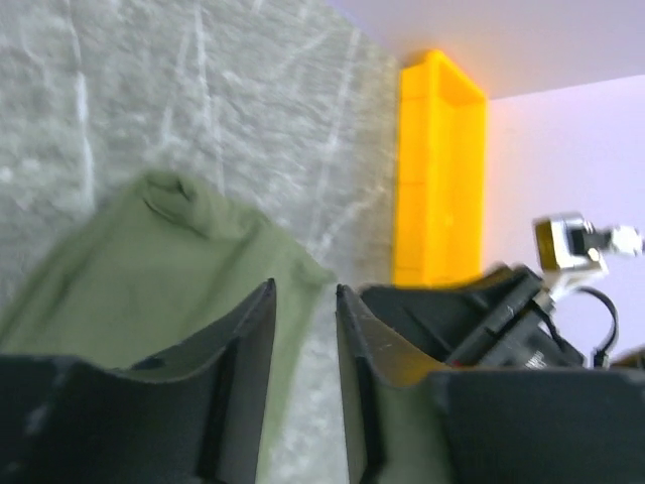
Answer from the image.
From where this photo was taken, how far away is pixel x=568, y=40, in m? 0.52
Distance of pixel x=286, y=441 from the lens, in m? 0.43
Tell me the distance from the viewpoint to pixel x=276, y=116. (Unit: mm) 397
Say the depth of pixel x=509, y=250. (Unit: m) 0.72
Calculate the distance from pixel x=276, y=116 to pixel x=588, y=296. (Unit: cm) 59
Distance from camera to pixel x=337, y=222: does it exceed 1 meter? no
